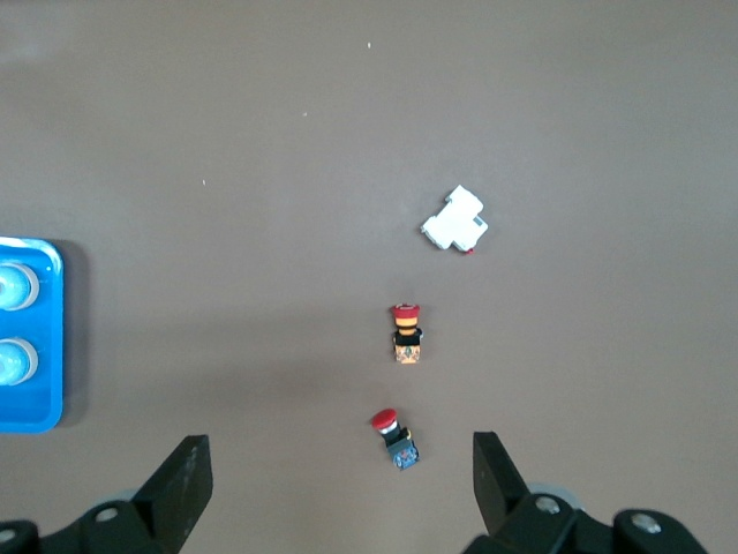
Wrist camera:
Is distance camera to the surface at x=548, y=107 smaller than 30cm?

No

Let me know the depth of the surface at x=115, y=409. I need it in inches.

24.9in

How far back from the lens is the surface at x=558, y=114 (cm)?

61.7cm

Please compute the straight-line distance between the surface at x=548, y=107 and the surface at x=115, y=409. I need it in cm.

74.4cm

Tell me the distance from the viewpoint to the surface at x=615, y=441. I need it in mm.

652mm

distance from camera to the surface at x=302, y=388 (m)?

0.636m

